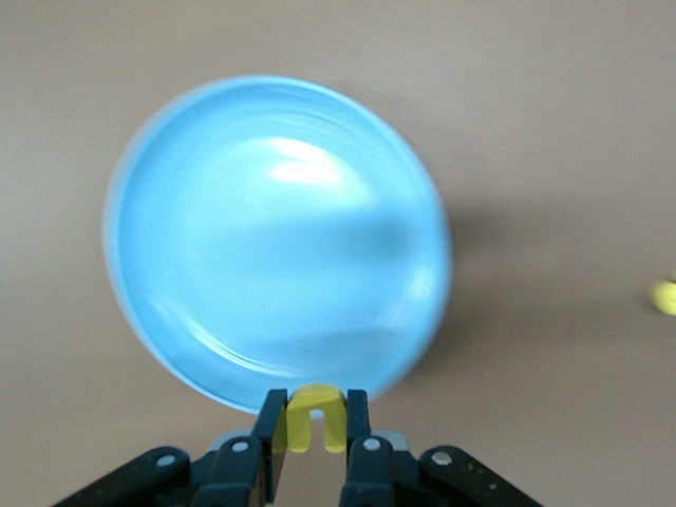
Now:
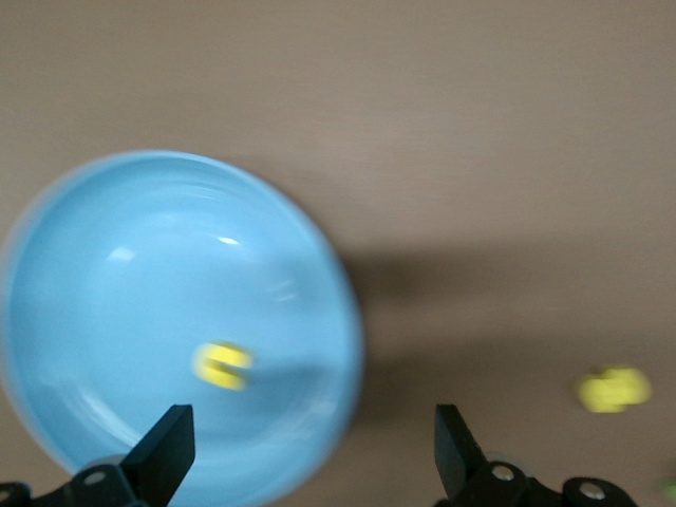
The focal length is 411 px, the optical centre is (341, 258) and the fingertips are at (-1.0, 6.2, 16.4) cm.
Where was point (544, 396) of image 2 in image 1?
[618, 303]
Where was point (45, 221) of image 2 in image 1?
[146, 153]
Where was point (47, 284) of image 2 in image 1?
[147, 217]
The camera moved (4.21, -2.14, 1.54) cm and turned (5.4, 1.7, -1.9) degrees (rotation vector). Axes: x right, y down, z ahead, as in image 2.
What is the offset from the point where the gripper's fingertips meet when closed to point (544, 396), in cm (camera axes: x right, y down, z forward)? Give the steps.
Match in image 1: (618, 303)
Lens distortion: small
Corrected for the turn = (618, 303) rotated by (-5.4, -1.7, 1.9) degrees = (603, 350)
Parallax in x = 603 − 544 = 59 px
Pixels from centre = 603 − 341 = 262 px
Depth = (focal length × move right − pixels from centre × move ahead) ÷ parallax = (411 × 4.21 − 262 × 1.54) ÷ 59 = (1730.31 − 403.48) ÷ 59 = 1326.83 ÷ 59 = 22.5 cm
Right of the camera ≈ 11.2 cm
Down from the camera ≈ 7.7 cm
From the fingertips = (right, down, depth) − fingertips = (11.2, 7.7, 22.5) − (-1.0, 6.2, 16.4) = (12.2, 1.5, 6.1) cm
Between the fingers? no
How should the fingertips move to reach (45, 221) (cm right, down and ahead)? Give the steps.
Match in image 1: (146, 153)
Lens distortion: small
Corrected for the turn = (146, 153) rotated by (-5.4, -1.7, 1.9) degrees = (138, 186)
Parallax in x = 138 − 45 = 93 px
Pixels from centre = 138 − 341 = -203 px
Depth = (focal length × move right − pixels from centre × move ahead) ÷ parallax = (411 × 4.21 − (-203) × 1.54) ÷ 93 = (1730.31 − (-312.62)) ÷ 93 = 2042.93 ÷ 93 = 22.0 cm
Right of the camera ≈ -16.1 cm
Down from the camera ≈ -2.0 cm
From the fingertips = (right, down, depth) − fingertips = (-16.1, -2.0, 22.0) − (-1.0, 6.2, 16.4) = (-15.1, -8.2, 5.6) cm
Between the fingers? no
